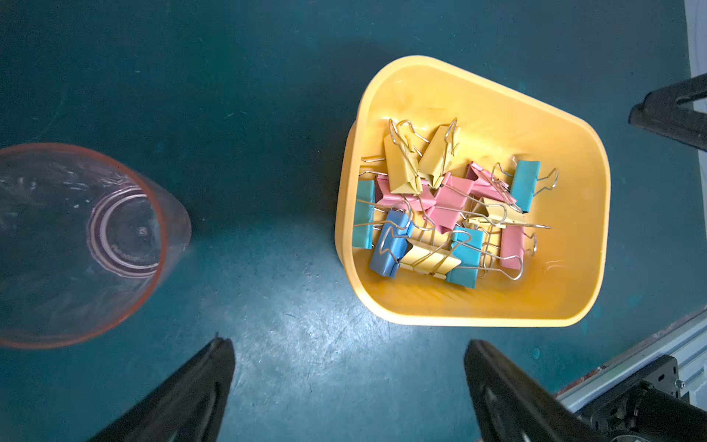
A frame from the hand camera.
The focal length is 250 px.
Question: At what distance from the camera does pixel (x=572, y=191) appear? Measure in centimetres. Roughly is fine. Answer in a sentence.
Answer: Looking through the camera, pixel (x=572, y=191) is about 22 cm away.

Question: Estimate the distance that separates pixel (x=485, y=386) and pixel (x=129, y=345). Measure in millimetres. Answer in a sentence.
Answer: Taking depth into account, pixel (x=485, y=386) and pixel (x=129, y=345) are 210 mm apart.

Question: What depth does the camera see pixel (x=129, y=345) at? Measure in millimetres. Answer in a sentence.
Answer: The depth of pixel (x=129, y=345) is 165 mm.

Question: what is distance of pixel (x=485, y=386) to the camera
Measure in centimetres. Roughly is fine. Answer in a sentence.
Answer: The estimated depth of pixel (x=485, y=386) from the camera is 8 cm.

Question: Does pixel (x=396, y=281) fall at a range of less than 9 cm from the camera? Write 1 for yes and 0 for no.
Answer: 0

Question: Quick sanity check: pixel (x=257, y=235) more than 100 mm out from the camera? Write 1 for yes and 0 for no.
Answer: 1

